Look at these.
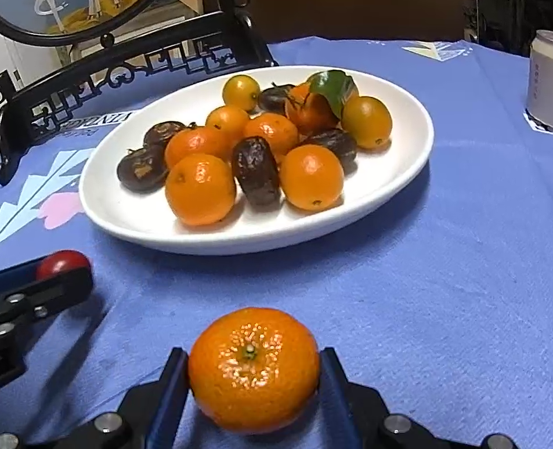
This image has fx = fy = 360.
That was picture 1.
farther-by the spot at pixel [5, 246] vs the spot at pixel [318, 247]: 5.9 centimetres
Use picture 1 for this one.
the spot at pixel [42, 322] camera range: 18.0 centimetres
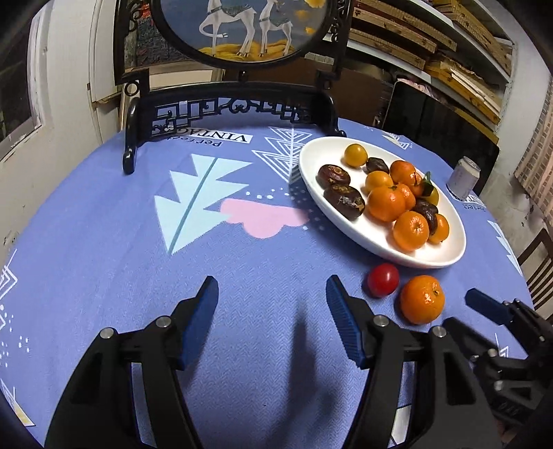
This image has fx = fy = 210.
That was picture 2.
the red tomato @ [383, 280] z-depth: 15.3 centimetres
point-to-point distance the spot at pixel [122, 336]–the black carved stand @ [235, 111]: 35.8 centimetres
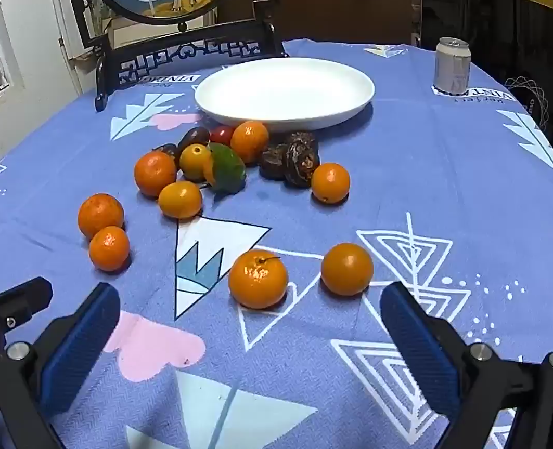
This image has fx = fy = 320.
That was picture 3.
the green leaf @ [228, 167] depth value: 28.8 centimetres
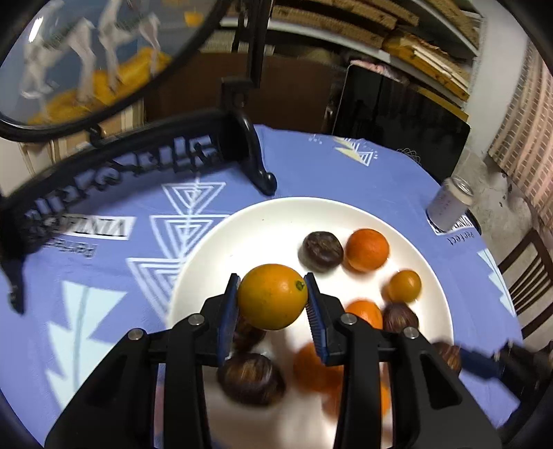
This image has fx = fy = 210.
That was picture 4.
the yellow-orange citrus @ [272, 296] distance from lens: 9.8 centimetres
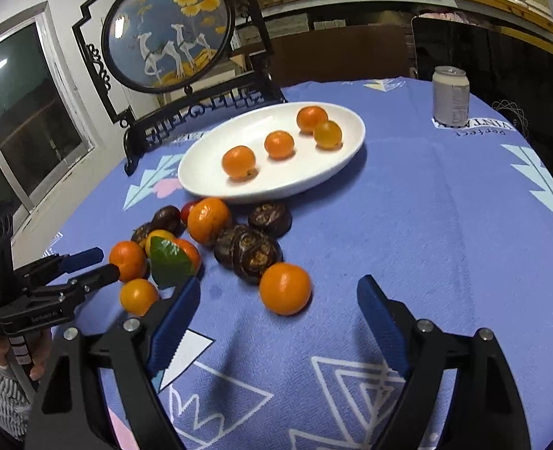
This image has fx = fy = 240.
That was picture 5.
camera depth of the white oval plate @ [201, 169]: 32.1 centimetres
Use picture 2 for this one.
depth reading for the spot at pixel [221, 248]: 18.0 centimetres
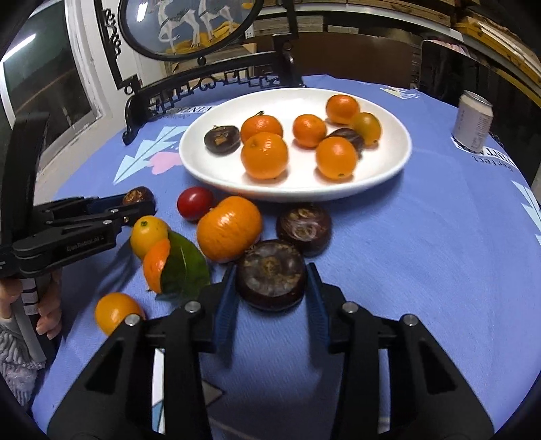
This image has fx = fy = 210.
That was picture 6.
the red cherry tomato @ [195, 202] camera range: 15.7 centimetres
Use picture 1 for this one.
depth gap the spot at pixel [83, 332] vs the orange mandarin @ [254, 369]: 7.2 centimetres
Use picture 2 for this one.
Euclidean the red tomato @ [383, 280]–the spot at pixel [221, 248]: 13.9 centimetres
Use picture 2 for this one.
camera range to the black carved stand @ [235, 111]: 32.5 centimetres
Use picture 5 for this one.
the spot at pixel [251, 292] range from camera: 18.5 centimetres
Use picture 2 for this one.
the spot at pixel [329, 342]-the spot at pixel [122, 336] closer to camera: the spot at pixel [122, 336]
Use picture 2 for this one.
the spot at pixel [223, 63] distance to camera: 24.9 centimetres
